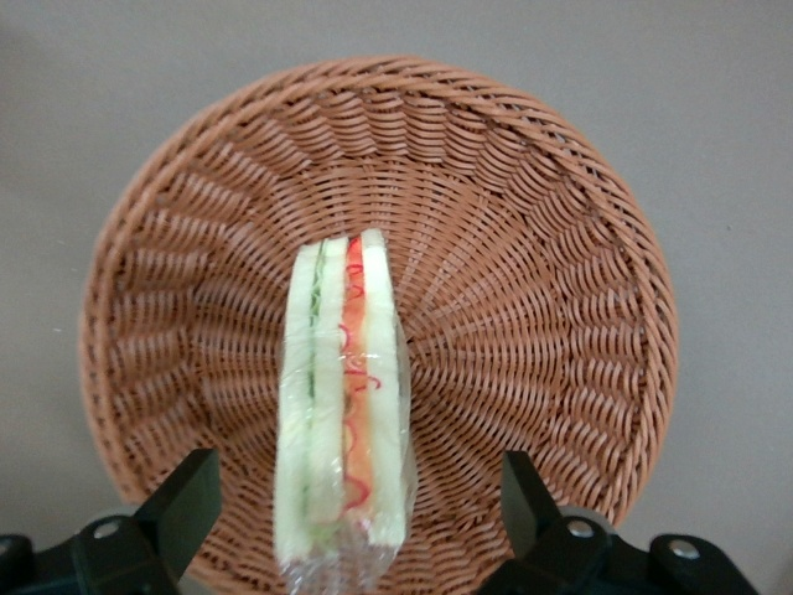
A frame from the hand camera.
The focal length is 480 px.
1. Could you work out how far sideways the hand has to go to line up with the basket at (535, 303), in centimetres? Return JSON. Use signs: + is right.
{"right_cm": 9.0}
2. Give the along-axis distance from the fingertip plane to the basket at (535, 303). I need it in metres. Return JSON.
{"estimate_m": 0.115}
